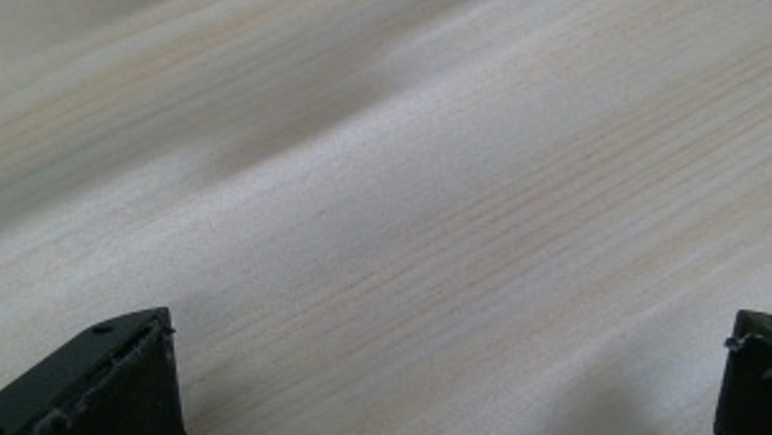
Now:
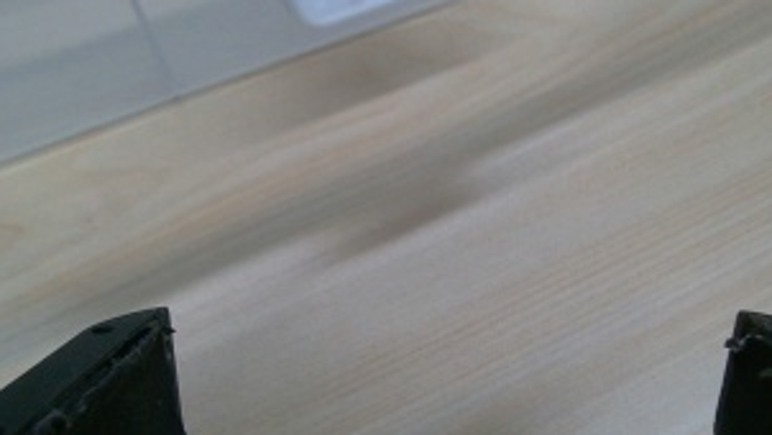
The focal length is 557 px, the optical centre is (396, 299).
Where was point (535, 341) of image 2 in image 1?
[459, 295]
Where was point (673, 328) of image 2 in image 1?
[651, 266]
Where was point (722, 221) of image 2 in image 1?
[715, 115]
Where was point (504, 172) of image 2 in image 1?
[414, 64]
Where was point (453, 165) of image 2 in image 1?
[342, 57]
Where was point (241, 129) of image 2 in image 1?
[41, 23]
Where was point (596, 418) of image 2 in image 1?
[545, 396]
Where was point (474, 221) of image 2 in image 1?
[371, 133]
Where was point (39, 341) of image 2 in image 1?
out of view
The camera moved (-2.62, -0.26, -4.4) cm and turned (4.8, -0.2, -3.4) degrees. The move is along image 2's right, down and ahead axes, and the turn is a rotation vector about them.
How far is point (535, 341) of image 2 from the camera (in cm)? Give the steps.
Match in image 1: (459, 295)
Lens distortion: small
With the camera's turn undone = (459, 295) rotated by (-4.8, 0.2, 3.4) degrees = (460, 346)
Parallax in x = 460 − 535 = -75 px
Pixels from centre = 460 − 396 = 64 px
Depth = (focal length × move right − pixels from centre × move ahead) ÷ parallax = (557 × (-2.62) − 64 × (-4.4)) ÷ (-75) = (-1459.34 − (-281.6)) ÷ (-75) = -1177.74 ÷ (-75) = 15.7 cm
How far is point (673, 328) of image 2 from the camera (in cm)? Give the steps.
Match in image 1: (651, 266)
Lens distortion: small
With the camera's turn undone = (651, 266) rotated by (-4.8, 0.2, 3.4) degrees = (653, 328)
Parallax in x = 653 − 673 = -20 px
Pixels from centre = 653 − 396 = 257 px
Depth = (focal length × move right − pixels from centre × move ahead) ÷ parallax = (557 × (-2.62) − 257 × (-4.4)) ÷ (-20) = (-1459.34 − (-1130.8)) ÷ (-20) = -328.54 ÷ (-20) = 16.4 cm
